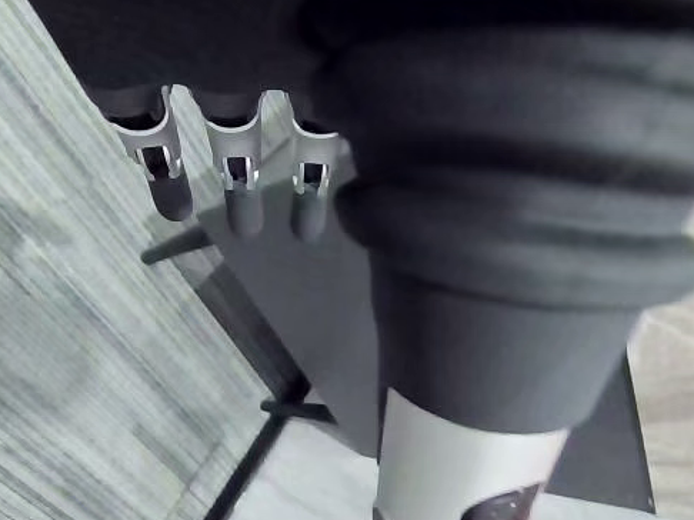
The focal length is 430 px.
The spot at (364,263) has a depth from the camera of 44 centimetres.
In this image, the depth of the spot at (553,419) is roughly 7 centimetres.
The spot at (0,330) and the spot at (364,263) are 50 centimetres apart.
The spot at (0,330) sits 54 centimetres from the camera.
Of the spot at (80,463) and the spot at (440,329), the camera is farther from the spot at (80,463).
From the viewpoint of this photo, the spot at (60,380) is 59 centimetres away.
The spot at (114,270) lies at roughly 67 centimetres from the camera.
